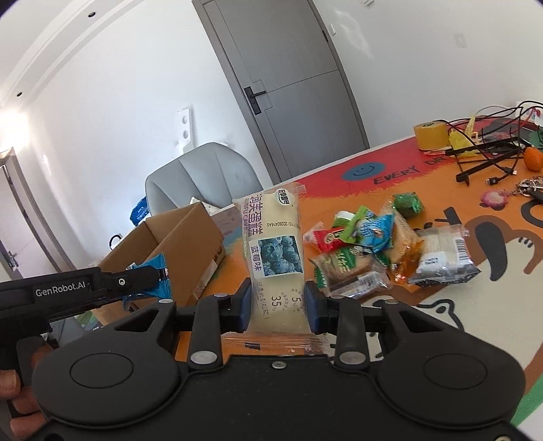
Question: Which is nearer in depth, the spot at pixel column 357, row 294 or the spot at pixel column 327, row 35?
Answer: The spot at pixel column 357, row 294, by the look of it.

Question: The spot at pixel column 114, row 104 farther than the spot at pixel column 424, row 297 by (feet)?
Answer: It's 4.6 ft deeper.

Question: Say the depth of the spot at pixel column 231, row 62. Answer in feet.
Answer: Approximately 5.2 ft.

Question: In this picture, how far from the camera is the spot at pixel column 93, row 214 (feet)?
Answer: Close to 6.6 ft.

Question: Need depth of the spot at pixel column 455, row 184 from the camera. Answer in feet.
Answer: 1.0 ft, roughly.

